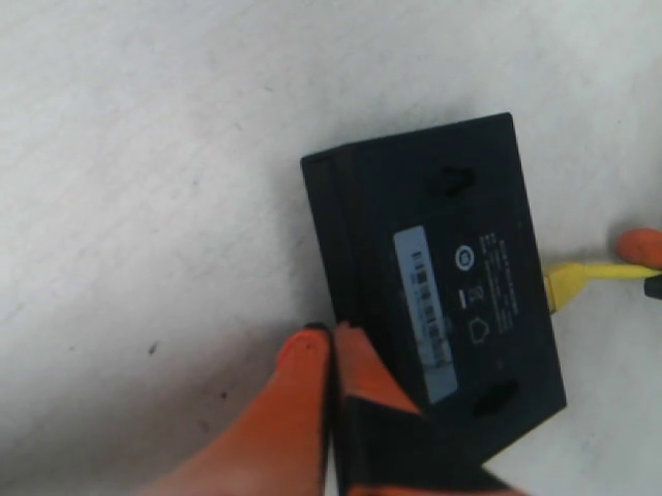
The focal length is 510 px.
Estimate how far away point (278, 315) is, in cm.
12.6
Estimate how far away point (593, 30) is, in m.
0.20
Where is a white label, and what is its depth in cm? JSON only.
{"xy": [415, 262], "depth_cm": 11.7}
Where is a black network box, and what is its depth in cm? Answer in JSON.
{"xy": [421, 216], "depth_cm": 11.9}
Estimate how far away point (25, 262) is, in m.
0.10
